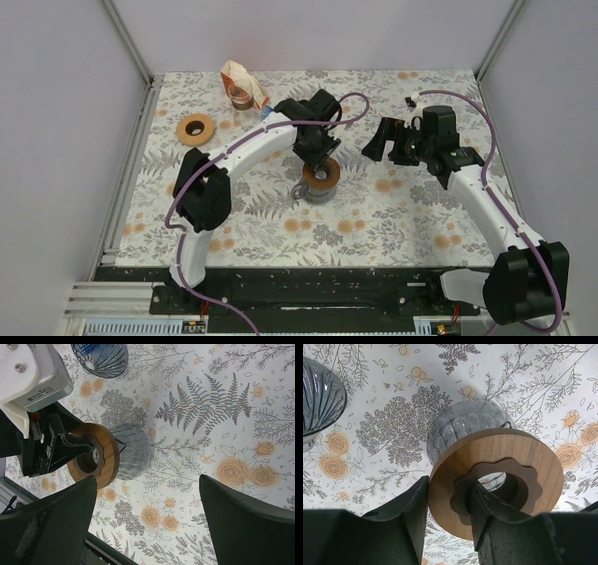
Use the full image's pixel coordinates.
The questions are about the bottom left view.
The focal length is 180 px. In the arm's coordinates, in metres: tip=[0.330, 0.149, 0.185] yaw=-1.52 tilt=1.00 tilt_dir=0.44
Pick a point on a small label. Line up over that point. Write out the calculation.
Small label: pixel (39, 392)
Going straight down, the gripper lands at: (202, 470)
Offset right in the picture ≈ -0.055 m
Offset up in the picture ≈ 0.066 m
Picture right, in the arm's axes = (cos(yaw), sin(yaw)) = (cos(-1.52), sin(-1.52)) = (0.051, -0.999)
Picture up, in the arm's axes = (-sin(yaw), cos(yaw)) = (0.999, 0.051)
Move = offset right × picture right + offset up × picture up = -0.055 × (0.051, -0.999) + 0.066 × (0.999, 0.051) = (0.063, 0.058) m
New position = tip + move = (0.330, 0.149) + (0.063, 0.058) = (0.393, 0.207) m
Length of the move = √(0.063² + 0.058²) = 0.086 m
Lined up before the move (within 0.02 m)? 0.086 ≥ 0.02, so no
